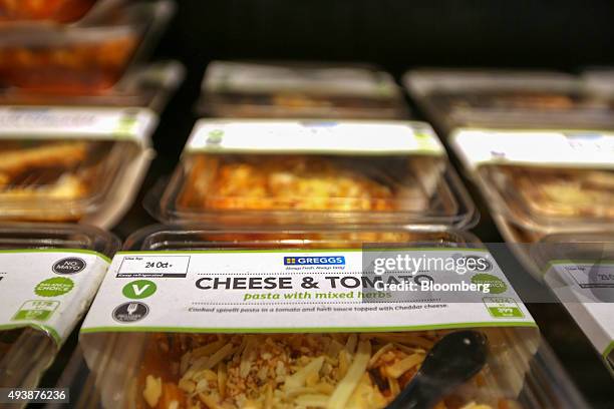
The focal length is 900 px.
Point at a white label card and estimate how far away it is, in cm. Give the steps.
Pixel: (302, 293)
Edges: (97, 297), (515, 293)
Size in the image = sqrt((515 - 97)^2 + (297 - 293)^2) = 418 px
Actual size: about 16.4 cm
Distance from the camera = focal length * actual size / size in the image = 900 * 16.4 / 418 = 35.3 cm
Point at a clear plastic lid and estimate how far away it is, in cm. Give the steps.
Pixel: (314, 176)
Edges: (176, 173), (458, 182)
Size in the image = sqrt((458 - 176)^2 + (182 - 173)^2) = 282 px
Actual size: about 15.2 cm
Distance from the camera = focal length * actual size / size in the image = 900 * 15.2 / 282 = 48.5 cm
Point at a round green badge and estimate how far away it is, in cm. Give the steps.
Pixel: (54, 287)
Edges: (34, 291), (73, 283)
Size in the image = sqrt((73 - 34)^2 + (291 - 283)^2) = 40 px
Actual size: about 1.6 cm
Distance from the camera = focal length * actual size / size in the image = 900 * 1.6 / 40 = 36.0 cm
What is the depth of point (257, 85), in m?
0.603
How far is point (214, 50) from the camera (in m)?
0.629
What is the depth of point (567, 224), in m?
0.426
